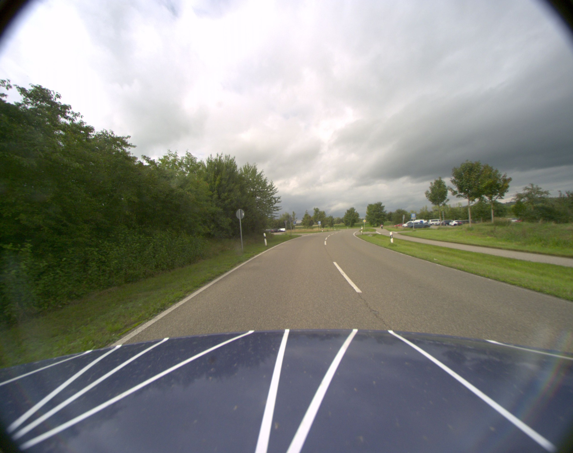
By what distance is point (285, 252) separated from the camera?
12997 mm

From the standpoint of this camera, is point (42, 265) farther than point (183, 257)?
No

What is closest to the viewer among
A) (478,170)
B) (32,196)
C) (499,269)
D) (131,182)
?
(32,196)

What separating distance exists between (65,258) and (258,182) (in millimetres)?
19247

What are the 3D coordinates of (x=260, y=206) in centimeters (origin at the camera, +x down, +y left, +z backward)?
(-263, 322, -2352)

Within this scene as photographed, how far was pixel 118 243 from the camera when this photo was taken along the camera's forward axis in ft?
21.0

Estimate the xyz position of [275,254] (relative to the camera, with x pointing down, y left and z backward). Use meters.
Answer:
(1.52, 0.73, -12.10)

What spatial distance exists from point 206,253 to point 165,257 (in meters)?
3.41

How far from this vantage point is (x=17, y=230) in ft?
13.5

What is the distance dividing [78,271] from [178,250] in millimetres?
3205

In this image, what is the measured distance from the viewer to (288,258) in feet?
34.6

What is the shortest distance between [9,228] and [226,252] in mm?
9534

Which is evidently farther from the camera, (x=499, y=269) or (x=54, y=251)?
(x=499, y=269)

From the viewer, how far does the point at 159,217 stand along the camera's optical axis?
10.3 meters

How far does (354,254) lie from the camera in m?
11.5

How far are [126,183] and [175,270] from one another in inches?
157

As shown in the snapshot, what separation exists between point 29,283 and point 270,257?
8.14 m

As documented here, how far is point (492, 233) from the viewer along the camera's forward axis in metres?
17.4

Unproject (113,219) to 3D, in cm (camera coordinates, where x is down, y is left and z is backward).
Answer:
(-40, 744, -858)

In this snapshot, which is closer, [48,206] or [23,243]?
[48,206]

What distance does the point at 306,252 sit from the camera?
12.7 meters

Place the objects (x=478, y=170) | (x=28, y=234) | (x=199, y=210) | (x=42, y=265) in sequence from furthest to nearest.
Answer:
(x=478, y=170), (x=199, y=210), (x=28, y=234), (x=42, y=265)

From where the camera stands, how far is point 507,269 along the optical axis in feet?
24.6
